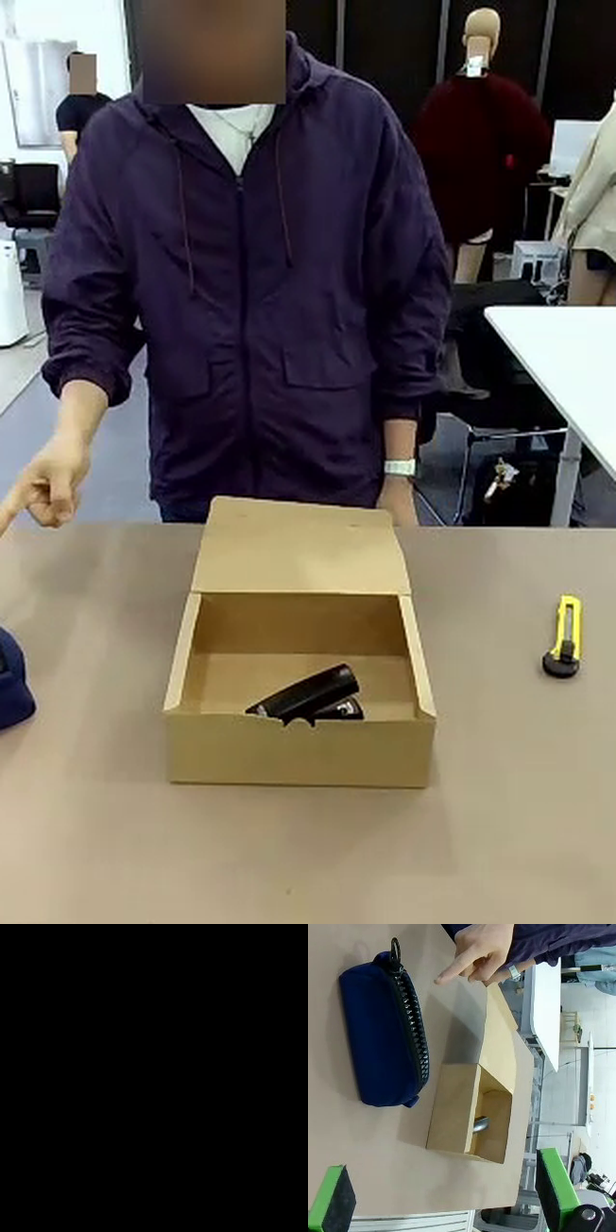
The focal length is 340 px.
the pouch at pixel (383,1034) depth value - 454 mm
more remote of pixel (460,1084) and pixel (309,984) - Pixel (460,1084)
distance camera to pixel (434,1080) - 691 mm
